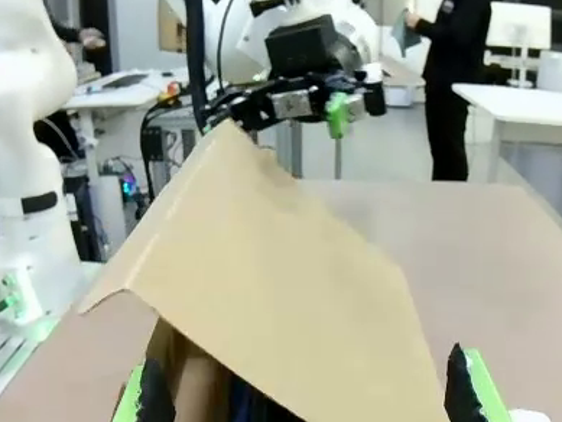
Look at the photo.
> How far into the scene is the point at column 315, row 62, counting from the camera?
43.3 cm
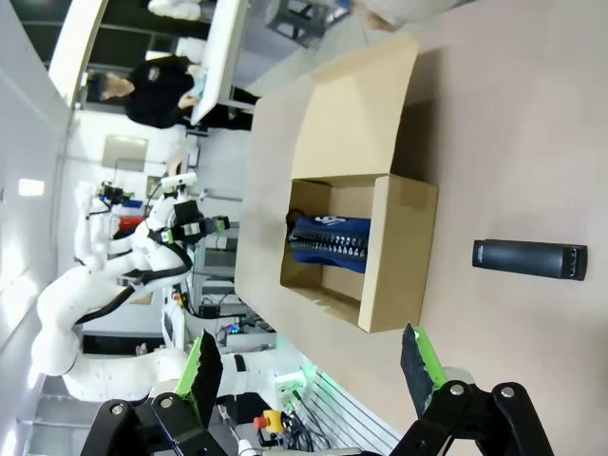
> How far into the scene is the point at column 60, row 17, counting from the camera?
413.4 cm
